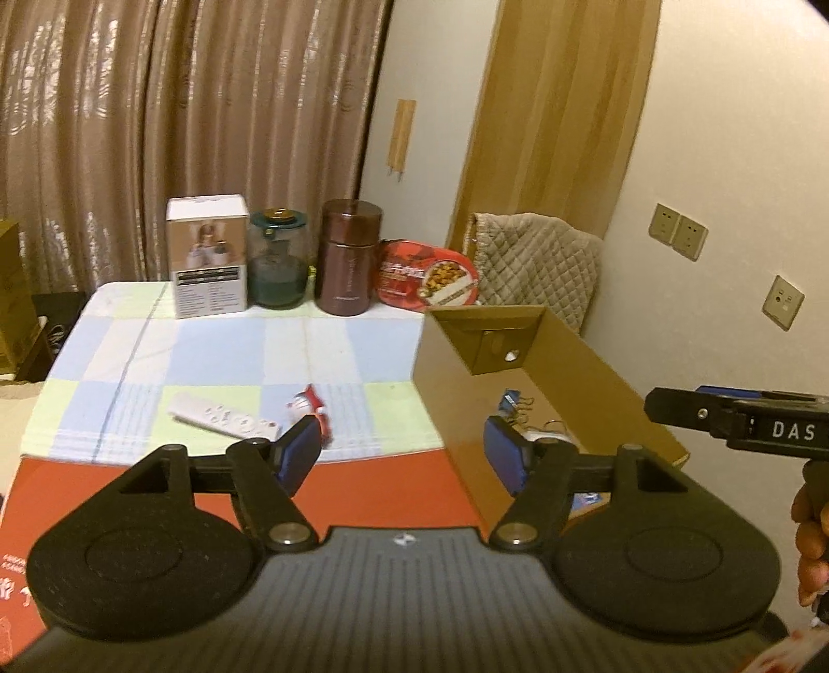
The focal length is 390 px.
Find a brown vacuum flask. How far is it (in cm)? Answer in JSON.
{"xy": [349, 234], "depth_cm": 63.5}
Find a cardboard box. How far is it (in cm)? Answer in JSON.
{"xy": [205, 228], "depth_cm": 53.9}
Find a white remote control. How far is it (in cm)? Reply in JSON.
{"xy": [188, 407], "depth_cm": 42.8}
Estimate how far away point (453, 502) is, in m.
0.42
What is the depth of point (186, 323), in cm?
59.4
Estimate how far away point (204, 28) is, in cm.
93.4
